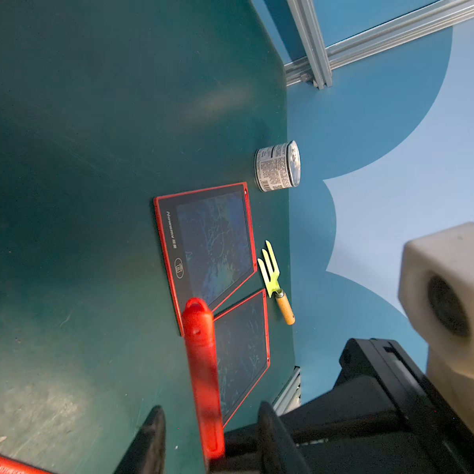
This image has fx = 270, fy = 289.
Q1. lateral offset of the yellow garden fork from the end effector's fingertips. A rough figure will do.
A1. Right 114 millimeters

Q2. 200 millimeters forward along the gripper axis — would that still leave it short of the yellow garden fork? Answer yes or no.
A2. Yes

